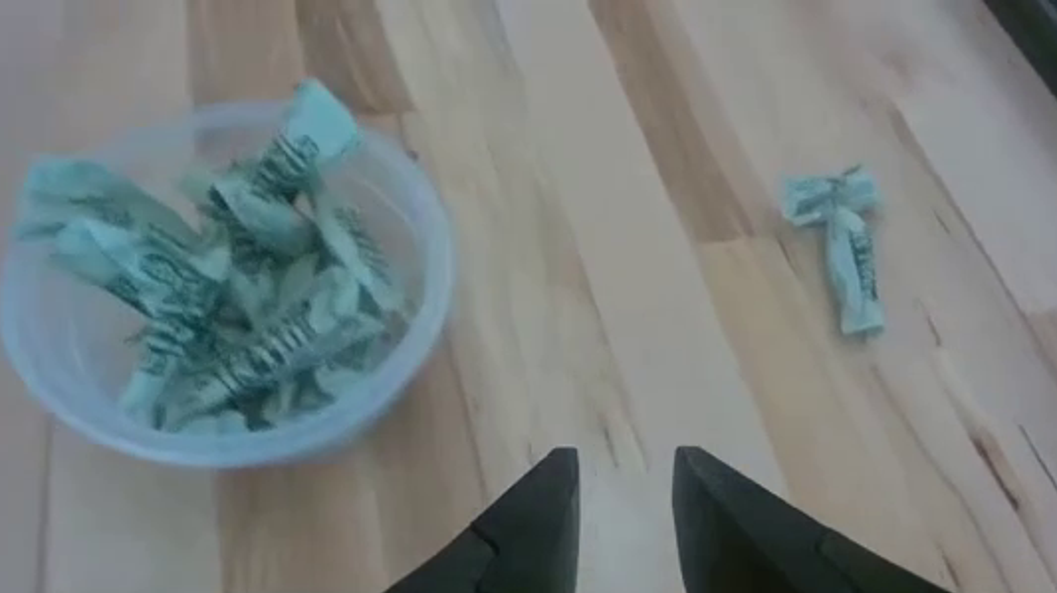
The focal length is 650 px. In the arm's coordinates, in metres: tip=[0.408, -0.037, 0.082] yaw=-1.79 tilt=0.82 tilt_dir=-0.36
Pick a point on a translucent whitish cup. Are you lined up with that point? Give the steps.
Translucent whitish cup: pixel (68, 326)
Going straight down, the gripper lands at: (553, 559)
Gap right in the image ≈ -0.126 m
Gap up in the image ≈ 0.045 m
Image right, in the arm's axes = (cos(yaw), sin(yaw)) = (cos(-1.79), sin(-1.79)) = (-0.217, -0.976)
Image up, in the arm's axes = (-sin(yaw), cos(yaw)) = (0.976, -0.217)
Move = gap right × image right + gap up × image up = -0.126 × (-0.217, -0.976) + 0.045 × (0.976, -0.217) = (0.071, 0.113) m
Target = tip + move = (0.408, -0.037) + (0.071, 0.113) = (0.479, 0.076) m
Length of the move = √(0.071² + 0.113²) = 0.133 m
Lined up (within 0.02 m)? 0.133 ≥ 0.02, so no
